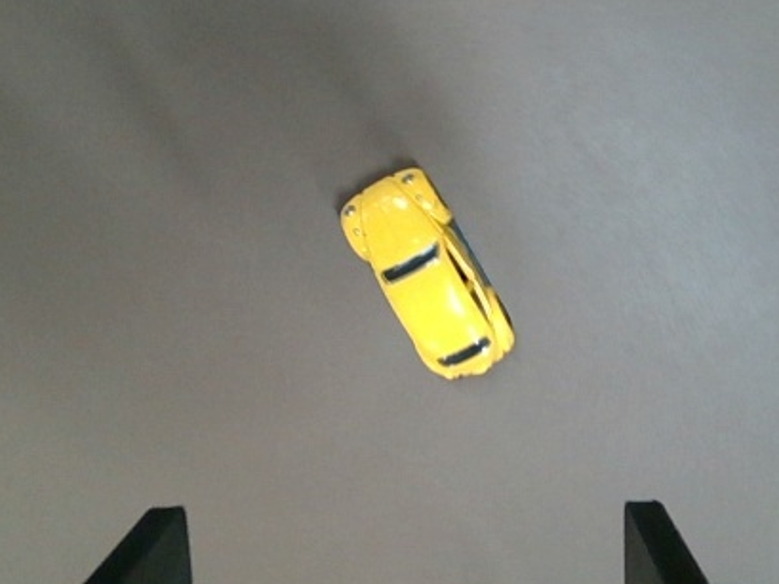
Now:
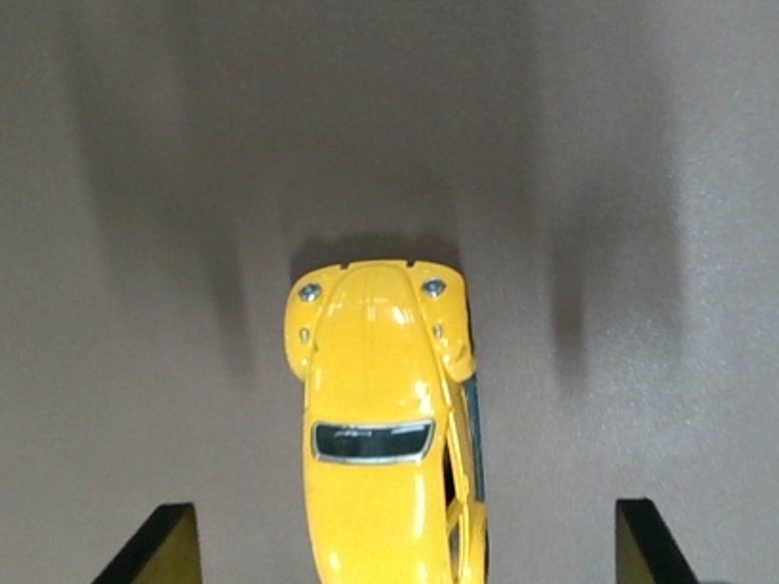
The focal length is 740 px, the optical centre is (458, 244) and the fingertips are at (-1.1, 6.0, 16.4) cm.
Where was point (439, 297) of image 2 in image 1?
[413, 182]
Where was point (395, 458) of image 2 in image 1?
[425, 265]
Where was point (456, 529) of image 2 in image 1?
[474, 292]
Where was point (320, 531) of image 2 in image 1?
[406, 318]
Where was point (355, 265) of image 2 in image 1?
[366, 190]
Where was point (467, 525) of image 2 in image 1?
[482, 292]
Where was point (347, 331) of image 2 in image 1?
[377, 221]
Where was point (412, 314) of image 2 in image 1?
[404, 198]
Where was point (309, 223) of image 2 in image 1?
[334, 180]
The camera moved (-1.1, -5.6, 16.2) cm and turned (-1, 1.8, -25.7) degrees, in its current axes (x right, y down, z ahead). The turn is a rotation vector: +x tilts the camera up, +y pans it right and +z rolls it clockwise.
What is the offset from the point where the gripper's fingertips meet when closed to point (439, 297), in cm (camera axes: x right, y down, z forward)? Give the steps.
Match in image 1: (413, 182)
Lens distortion: small
Corrected for the turn = (413, 182) rotated by (1, -1.8, 25.7) degrees = (425, 151)
Disparity in y = 151 - 297 = -146 px
Pixels from centre = 151 - 244 = -93 px
Depth = (focal length · move down - pixels from centre · move ahead) / disparity = (740 · (-5.6) - (-93) · 16.2) / (-146) = (-4144 - (-1506.6)) / (-146) = -2637.4 / (-146) = 18.1 cm
Right of the camera = (x - centre x) · depth / focal length = (439 - 458) · 18.1 / 740 = -0.5 cm
Down from the camera = (y - centre y) · depth / focal length = (297 - 244) · 18.1 / 740 = 1.3 cm
Offset = (right, down, depth) - fingertips = (-0.5, 1.3, 18.1) - (-1.1, 6.0, 16.4) = (0.6, -4.7, 1.7) cm
Would the fingertips close on that exact spot? no
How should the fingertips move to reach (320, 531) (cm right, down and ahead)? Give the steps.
Match in image 1: (406, 318)
Lens distortion: small
Corrected for the turn = (406, 318) rotated by (1, -1.8, 25.7) degrees = (359, 271)
Disparity in y = 271 - 531 = -260 px
Pixels from centre = 271 - 244 = 27 px
Depth = (focal length · move down - pixels from centre · move ahead) / disparity = (740 · (-5.6) - 27 · 16.2) / (-260) = (-4144 - 437.4) / (-260) = -4581.4 / (-260) = 17.6 cm
Right of the camera = (x - centre x) · depth / focal length = (320 - 458) · 17.6 / 740 = -3.3 cm
Down from the camera = (y - centre y) · depth / focal length = (531 - 244) · 17.6 / 740 = 6.8 cm
Offset = (right, down, depth) - fingertips = (-3.3, 6.8, 17.6) - (-1.1, 6.0, 16.4) = (-2.2, 0.8, 1.2) cm
Would the fingertips close on that exact spot? maybe
